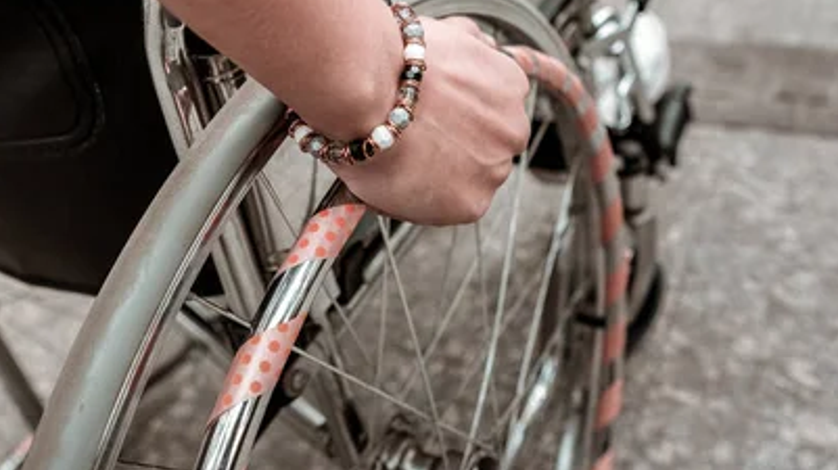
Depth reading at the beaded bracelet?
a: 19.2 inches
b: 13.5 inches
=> a
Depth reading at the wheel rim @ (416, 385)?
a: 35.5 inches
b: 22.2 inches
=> a
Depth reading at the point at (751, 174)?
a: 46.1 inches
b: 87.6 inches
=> a
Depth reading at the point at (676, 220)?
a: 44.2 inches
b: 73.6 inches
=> a
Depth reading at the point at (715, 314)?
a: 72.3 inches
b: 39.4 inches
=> b
